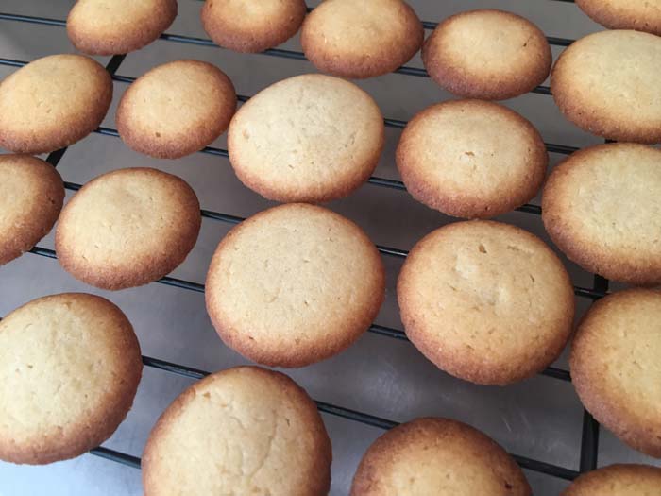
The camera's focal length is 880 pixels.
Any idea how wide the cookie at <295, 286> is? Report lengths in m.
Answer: 0.054 meters
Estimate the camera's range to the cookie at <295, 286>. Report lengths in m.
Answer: 0.264 meters
